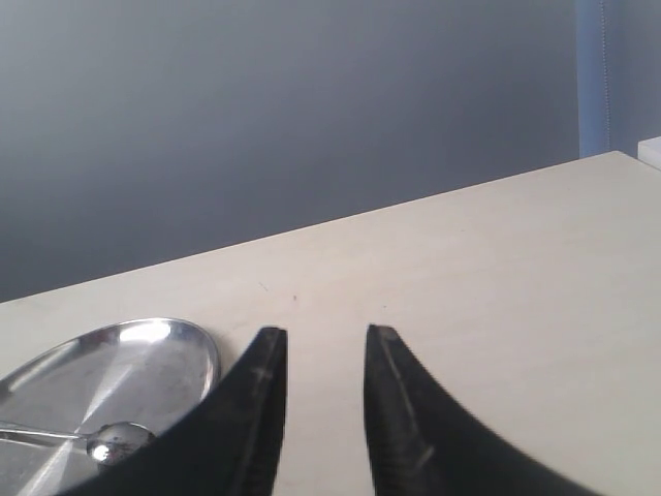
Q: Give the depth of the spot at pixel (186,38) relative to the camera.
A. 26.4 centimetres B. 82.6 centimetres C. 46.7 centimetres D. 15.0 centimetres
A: B. 82.6 centimetres
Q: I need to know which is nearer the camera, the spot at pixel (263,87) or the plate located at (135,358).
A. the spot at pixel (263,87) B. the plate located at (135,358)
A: B. the plate located at (135,358)
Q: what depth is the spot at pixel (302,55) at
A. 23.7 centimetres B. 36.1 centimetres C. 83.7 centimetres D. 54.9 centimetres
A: C. 83.7 centimetres
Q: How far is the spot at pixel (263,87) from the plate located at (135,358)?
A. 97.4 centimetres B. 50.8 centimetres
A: B. 50.8 centimetres
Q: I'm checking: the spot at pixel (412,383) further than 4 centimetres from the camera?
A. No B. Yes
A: B. Yes
